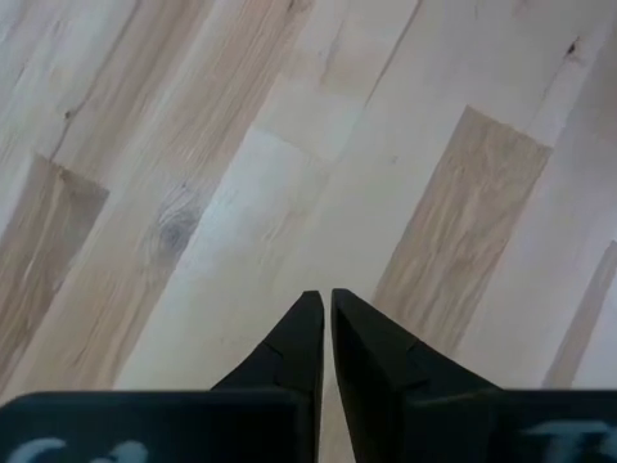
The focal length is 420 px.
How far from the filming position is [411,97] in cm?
20.3

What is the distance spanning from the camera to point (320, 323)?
0.276 feet

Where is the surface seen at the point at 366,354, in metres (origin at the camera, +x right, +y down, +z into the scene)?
(0.010, 0.021, 0.072)

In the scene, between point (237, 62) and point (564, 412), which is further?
point (237, 62)

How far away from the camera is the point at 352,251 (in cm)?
19.7

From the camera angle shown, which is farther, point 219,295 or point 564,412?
point 219,295

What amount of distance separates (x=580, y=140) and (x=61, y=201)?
250 mm

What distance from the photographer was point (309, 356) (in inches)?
2.69

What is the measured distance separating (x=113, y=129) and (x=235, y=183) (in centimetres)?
6.4

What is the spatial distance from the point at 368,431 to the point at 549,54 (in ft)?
0.690

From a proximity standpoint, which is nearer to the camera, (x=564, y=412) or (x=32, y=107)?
(x=564, y=412)

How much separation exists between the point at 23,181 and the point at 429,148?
0.194 meters

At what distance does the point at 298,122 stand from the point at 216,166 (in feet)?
0.145

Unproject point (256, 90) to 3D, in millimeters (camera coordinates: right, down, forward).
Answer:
(-25, -67, 199)

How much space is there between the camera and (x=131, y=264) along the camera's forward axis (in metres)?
0.190

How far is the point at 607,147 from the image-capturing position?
0.208m

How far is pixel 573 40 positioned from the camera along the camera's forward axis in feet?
0.689

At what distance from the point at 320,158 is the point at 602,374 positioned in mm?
167

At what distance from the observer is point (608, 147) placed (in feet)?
0.682

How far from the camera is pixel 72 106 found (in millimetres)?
193

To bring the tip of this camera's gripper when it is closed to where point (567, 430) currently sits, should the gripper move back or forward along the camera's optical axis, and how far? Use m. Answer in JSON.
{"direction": "back", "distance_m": 0.073}

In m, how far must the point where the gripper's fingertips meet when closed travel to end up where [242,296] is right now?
0.091

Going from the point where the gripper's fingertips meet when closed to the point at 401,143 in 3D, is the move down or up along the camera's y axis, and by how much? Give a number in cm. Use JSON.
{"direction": "up", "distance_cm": 6.2}

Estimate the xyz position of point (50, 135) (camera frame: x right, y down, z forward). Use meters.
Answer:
(-0.123, -0.046, 0.191)

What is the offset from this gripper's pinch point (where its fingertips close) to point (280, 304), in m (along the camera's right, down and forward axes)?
(-0.017, 0.014, 0.084)
